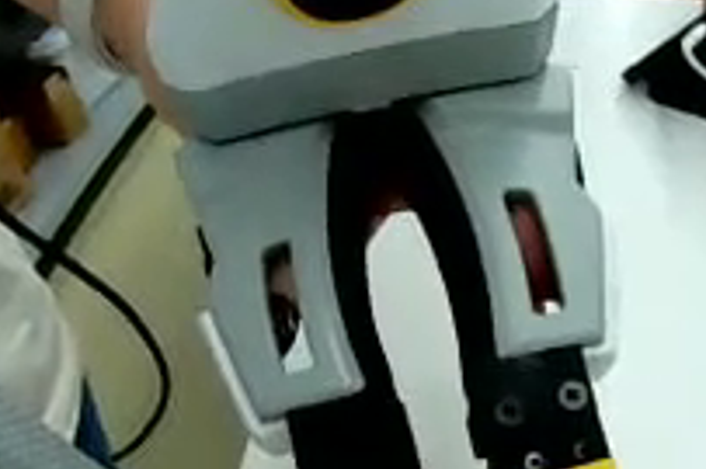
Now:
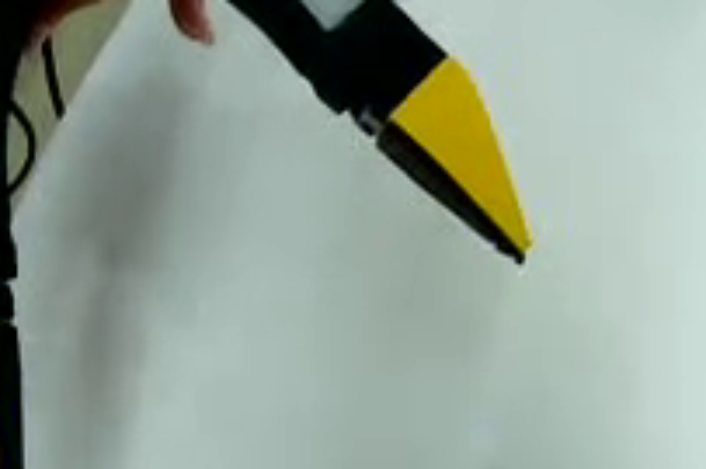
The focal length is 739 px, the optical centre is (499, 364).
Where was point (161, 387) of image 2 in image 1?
out of view
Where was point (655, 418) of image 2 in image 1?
out of view
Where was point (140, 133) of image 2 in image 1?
hidden
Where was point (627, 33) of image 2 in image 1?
out of view
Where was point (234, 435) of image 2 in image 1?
out of view
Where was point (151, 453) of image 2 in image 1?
out of view
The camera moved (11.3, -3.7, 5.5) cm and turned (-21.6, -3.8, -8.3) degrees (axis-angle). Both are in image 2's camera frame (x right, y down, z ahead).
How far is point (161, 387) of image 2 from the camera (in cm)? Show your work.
Match in image 1: out of view, so can't triangulate
Estimated depth ≈ 21.8 cm
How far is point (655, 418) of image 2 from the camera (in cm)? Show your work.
Match in image 1: out of view, so can't triangulate
Estimated depth ≈ 20.7 cm
